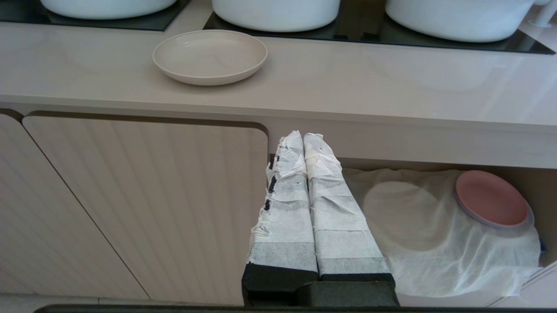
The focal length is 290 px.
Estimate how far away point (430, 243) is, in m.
0.760
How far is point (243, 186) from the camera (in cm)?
54.8
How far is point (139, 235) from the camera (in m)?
0.691
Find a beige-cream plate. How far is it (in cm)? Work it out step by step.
Pixel: (209, 56)
Endpoints: (152, 58), (266, 58)
Span in pixels = 266 - 152 = 114 px
Physical span ≈ 19.3 cm
Distance = focal length · physical span / span in pixels = 290 · 19.3 / 114 = 49.1 cm
